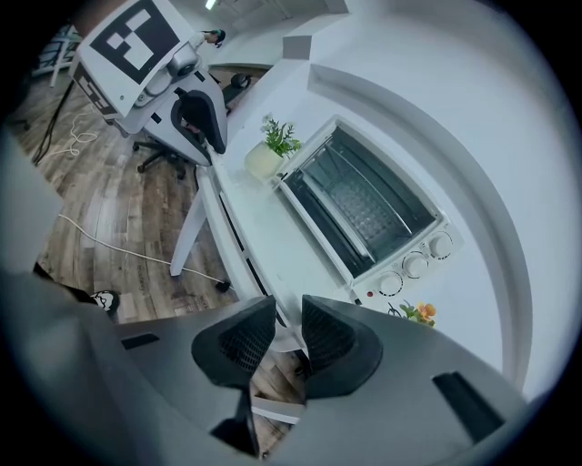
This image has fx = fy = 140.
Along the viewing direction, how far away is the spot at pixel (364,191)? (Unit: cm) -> About 47.2 centimeters.
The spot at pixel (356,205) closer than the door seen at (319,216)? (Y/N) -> N.
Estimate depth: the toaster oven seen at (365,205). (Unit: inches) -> About 18.7 inches.
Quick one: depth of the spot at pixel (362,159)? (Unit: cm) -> About 31.8 centimeters.
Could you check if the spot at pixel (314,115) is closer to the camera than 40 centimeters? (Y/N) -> N.
